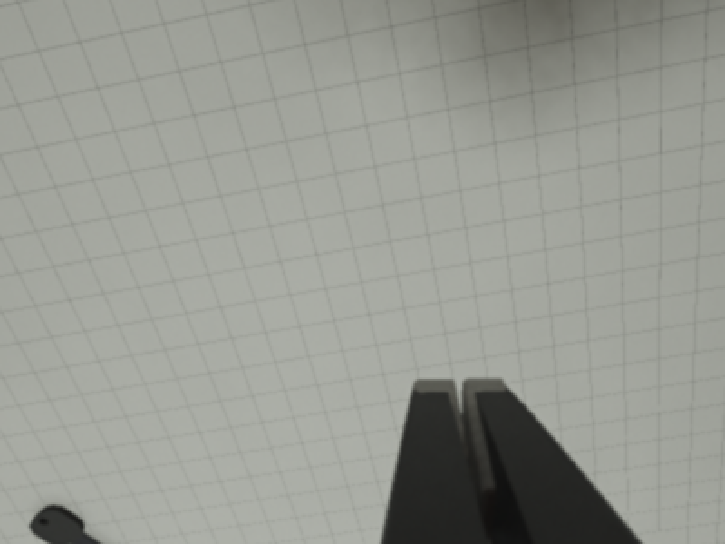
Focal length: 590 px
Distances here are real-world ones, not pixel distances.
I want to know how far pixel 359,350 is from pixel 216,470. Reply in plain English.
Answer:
The distance of pixel 359,350 from pixel 216,470 is about 79 millimeters.
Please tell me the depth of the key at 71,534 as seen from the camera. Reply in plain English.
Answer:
Measured from the camera, the key at 71,534 is 243 millimeters away.
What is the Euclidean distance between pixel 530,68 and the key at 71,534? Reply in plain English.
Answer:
The distance separating pixel 530,68 and the key at 71,534 is roughly 245 millimeters.
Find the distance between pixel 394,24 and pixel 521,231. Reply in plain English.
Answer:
The Euclidean distance from pixel 394,24 to pixel 521,231 measures 72 millimeters.
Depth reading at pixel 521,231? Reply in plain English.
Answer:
Pixel 521,231 is at a depth of 187 millimeters.
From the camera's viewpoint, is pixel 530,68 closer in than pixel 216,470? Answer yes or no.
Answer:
Yes.
